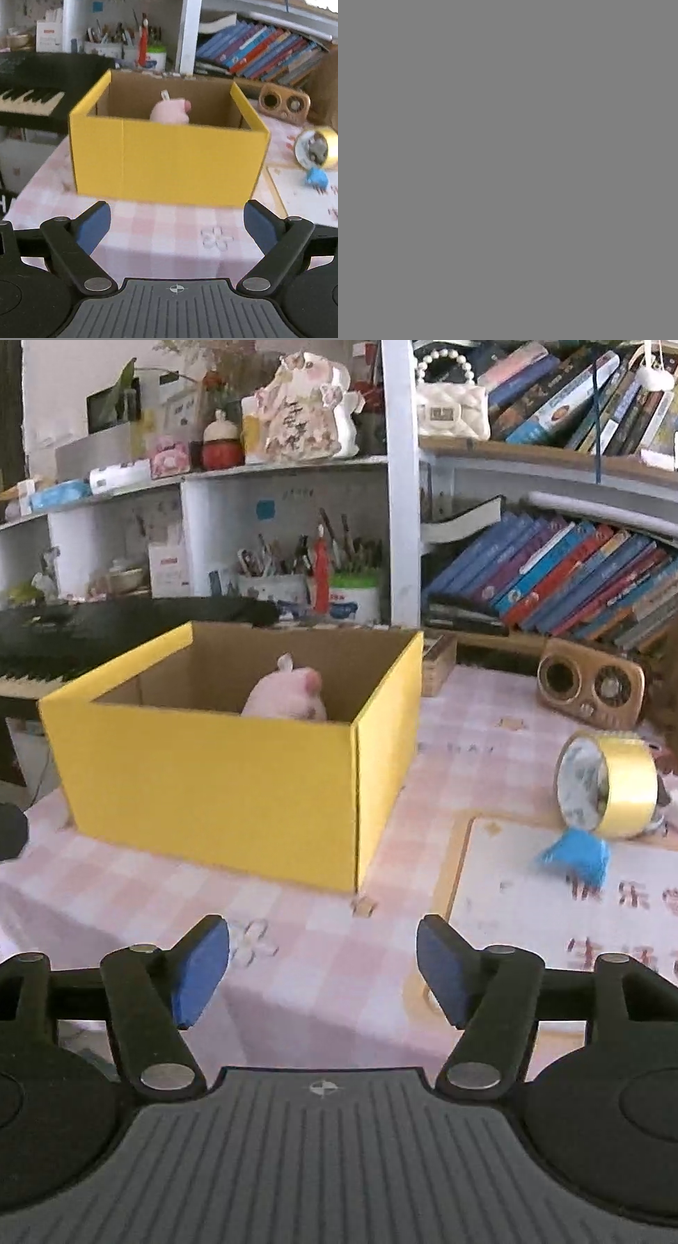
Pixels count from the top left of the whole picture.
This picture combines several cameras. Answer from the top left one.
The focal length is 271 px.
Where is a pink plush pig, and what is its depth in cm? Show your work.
Position in the image: (172, 111)
Opposite edges: (154, 105), (190, 110)
Apparent size = sqrt((190 - 154)^2 + (110 - 105)^2) = 36 px
True size ≈ 6.1 cm
Distance from the camera = focal length * true size / apparent size = 271 * 6.1 / 36 = 45.9 cm
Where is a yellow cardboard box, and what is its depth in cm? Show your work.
Position in the image: (166, 161)
Opposite edges: (69, 131), (267, 149)
Apparent size = sqrt((267 - 69)^2 + (149 - 131)^2) = 199 px
True size ≈ 23.4 cm
Distance from the camera = focal length * true size / apparent size = 271 * 23.4 / 199 = 31.9 cm
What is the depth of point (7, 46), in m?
0.855
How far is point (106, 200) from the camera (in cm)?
33.9
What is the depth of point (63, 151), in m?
0.428
